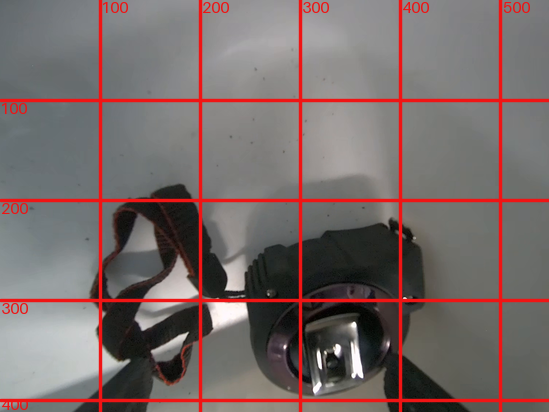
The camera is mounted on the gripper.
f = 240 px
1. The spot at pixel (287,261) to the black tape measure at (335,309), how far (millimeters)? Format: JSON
{"estimate_mm": 23}
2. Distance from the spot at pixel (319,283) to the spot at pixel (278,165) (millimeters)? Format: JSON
{"estimate_mm": 43}
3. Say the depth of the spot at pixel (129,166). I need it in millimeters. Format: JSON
{"estimate_mm": 86}
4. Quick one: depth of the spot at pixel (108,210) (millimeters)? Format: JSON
{"estimate_mm": 89}
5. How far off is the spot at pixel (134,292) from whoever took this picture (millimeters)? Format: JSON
{"estimate_mm": 93}
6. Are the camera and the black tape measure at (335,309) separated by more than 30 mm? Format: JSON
{"estimate": true}
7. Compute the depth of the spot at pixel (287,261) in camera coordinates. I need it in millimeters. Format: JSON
{"estimate_mm": 92}
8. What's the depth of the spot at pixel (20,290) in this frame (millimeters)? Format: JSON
{"estimate_mm": 93}
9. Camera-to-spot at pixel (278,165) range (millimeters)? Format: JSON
{"estimate_mm": 95}
